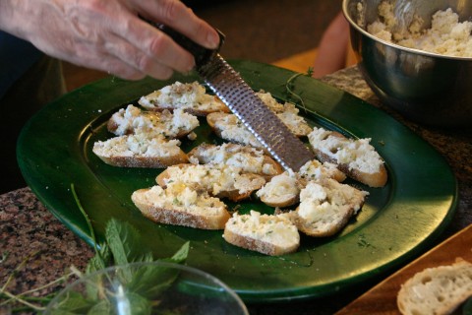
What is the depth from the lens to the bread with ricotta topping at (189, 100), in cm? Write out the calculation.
Edge pixels: (138, 103), (223, 103)
True size across the view: about 10.7 cm
Apparent size = 223 - 138 = 85 px
Focal length: about 740 px
Depth = focal length * true size / apparent size = 740 * 10.7 / 85 = 93.2 cm
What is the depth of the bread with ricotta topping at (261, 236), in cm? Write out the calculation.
Edge pixels: (224, 228), (300, 237)
True size across the view: about 7.1 cm
Apparent size = sqrt((300 - 224)^2 + (237 - 228)^2) = 77 px
Depth = focal length * true size / apparent size = 740 * 7.1 / 77 = 68.2 cm
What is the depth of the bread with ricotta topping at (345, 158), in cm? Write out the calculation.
Edge pixels: (308, 133), (387, 177)
True size across the view: about 10.0 cm
Apparent size = sqrt((387 - 308)^2 + (177 - 133)^2) = 90 px
Depth = focal length * true size / apparent size = 740 * 10.0 / 90 = 82.2 cm
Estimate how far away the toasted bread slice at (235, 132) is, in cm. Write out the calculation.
Edge pixels: (206, 115), (264, 149)
True size across the view: about 7.8 cm
Apparent size = sqrt((264 - 206)^2 + (149 - 115)^2) = 67 px
Depth = focal length * true size / apparent size = 740 * 7.8 / 67 = 86.1 cm
